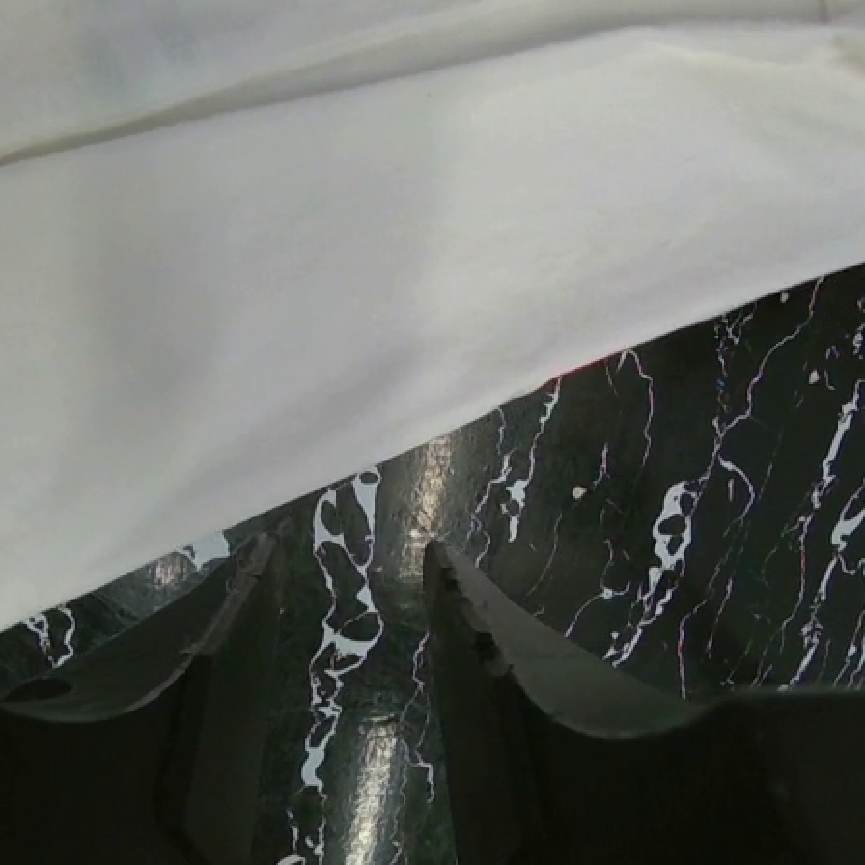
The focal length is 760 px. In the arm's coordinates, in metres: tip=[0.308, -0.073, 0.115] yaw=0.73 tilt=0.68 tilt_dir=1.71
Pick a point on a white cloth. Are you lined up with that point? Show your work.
White cloth: pixel (275, 230)
Going straight down, the gripper lands at: (229, 431)
Gap right in the picture ≈ 0.016 m
Gap up in the picture ≈ 0.060 m
Picture right, in the arm's axes = (cos(yaw), sin(yaw)) = (cos(0.73), sin(0.73)) = (0.745, 0.667)
Picture up, in the arm's axes = (-sin(yaw), cos(yaw)) = (-0.667, 0.745)
Move = gap right * picture right + gap up * picture up = 0.016 * (0.745, 0.667) + 0.060 * (-0.667, 0.745) = (-0.028, 0.055) m
Goal = tip + move = (0.308, -0.073) + (-0.028, 0.055) = (0.280, -0.018) m
Distance to move = sqrt((-0.028)^2 + 0.055^2) = 0.062 m
Lined up (within 0.02 m)? 0.062 >= 0.02, so no
